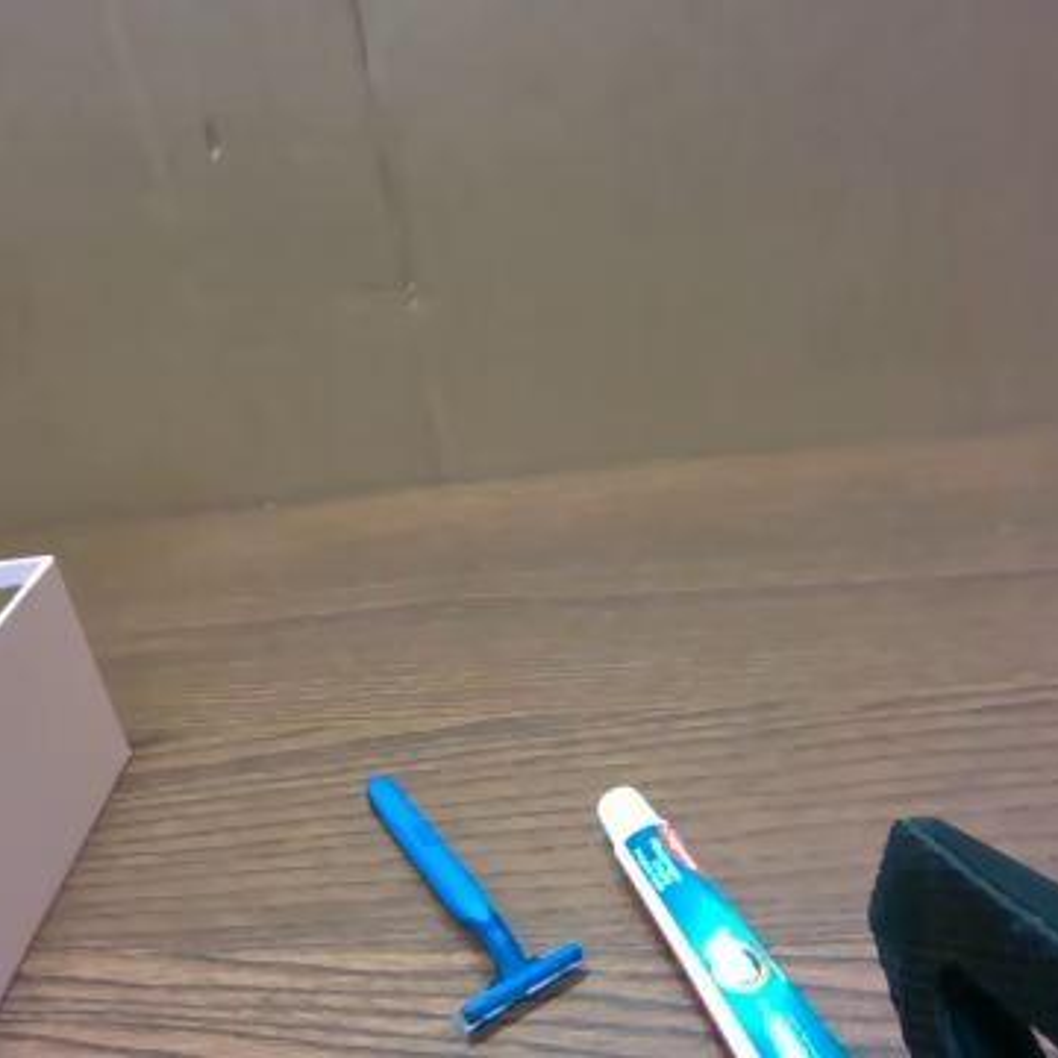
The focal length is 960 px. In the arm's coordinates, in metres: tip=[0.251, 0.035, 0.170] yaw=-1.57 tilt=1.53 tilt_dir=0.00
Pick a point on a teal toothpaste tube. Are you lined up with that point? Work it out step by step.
Teal toothpaste tube: at (765, 1009)
Going straight down, the gripper lands: below the image
Gap right in the image: about 0.067 m
Gap up in the image: about 0.097 m
Image right, in the arm's axes = (cos(yaw), sin(yaw)) = (cos(-1.57), sin(-1.57)) = (0.001, -1.000)
Image up, in the arm's axes = (-sin(yaw), cos(yaw)) = (1.000, 0.001)
Move = gap right * image right + gap up * image up = 0.067 * (0.001, -1.000) + 0.097 * (1.000, 0.001) = (0.097, -0.067) m
New position = tip + move = (0.251, 0.035) + (0.097, -0.067) = (0.348, -0.032) m
Length of the move = sqrt(0.097^2 + (-0.067)^2) = 0.118 m
Lined up (within 0.02 m)? 0.118 >= 0.02, so no
